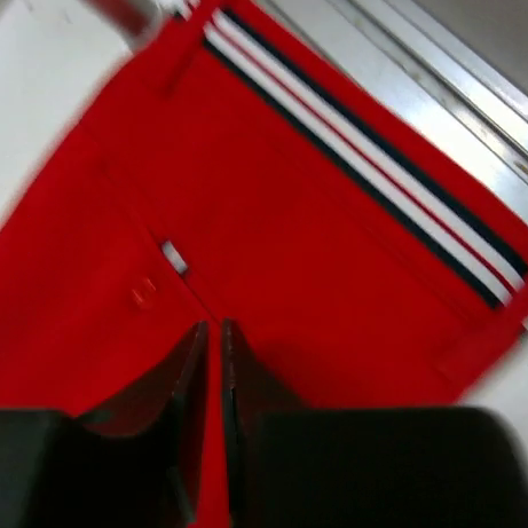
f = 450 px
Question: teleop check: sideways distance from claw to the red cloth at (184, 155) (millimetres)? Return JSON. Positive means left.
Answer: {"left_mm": 19}

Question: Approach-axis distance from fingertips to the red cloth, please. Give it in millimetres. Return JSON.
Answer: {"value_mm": 125}

